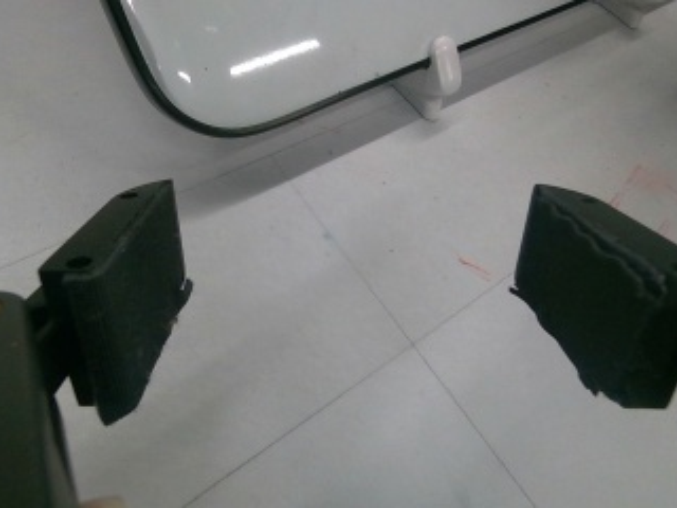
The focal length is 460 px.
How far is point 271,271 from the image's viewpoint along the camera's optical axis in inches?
6.34

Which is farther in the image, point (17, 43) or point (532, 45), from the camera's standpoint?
point (532, 45)

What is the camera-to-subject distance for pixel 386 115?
0.208 meters

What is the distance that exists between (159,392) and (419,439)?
3.17 inches

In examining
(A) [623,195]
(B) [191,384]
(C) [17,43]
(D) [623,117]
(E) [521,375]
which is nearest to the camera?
(B) [191,384]

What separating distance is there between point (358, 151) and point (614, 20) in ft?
0.680

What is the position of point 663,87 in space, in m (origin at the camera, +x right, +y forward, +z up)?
(0.180, 0.259, 0.092)

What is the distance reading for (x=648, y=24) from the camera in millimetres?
289

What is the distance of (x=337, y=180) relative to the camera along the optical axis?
0.608 feet

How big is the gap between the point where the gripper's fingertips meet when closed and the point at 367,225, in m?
0.071

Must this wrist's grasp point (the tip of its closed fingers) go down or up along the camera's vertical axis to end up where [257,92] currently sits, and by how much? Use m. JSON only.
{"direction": "up", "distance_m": 0.049}

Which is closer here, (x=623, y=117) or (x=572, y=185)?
(x=572, y=185)

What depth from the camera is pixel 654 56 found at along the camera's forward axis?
0.273 metres

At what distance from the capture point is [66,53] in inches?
7.53

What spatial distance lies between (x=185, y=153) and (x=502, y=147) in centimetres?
14.0

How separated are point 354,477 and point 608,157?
189 mm

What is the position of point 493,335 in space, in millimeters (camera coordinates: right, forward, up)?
(55, 165, -29)

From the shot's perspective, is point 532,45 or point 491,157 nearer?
point 491,157

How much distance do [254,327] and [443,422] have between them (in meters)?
0.068

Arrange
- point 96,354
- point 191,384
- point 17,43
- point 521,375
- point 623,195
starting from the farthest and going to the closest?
point 623,195 → point 17,43 → point 521,375 → point 191,384 → point 96,354

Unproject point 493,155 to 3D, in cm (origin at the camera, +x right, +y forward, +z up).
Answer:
(7.0, 20.9, 4.4)

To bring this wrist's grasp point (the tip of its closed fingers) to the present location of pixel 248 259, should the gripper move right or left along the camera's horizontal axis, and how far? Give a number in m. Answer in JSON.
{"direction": "left", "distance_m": 0.033}

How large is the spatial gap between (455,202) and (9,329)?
163mm

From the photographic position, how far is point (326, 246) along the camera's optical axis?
170 millimetres

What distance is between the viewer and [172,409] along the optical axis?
13.3 centimetres

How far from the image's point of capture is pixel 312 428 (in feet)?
0.454

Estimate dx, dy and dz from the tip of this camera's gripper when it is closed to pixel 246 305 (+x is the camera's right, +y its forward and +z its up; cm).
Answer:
(-3.2, 4.5, -2.2)
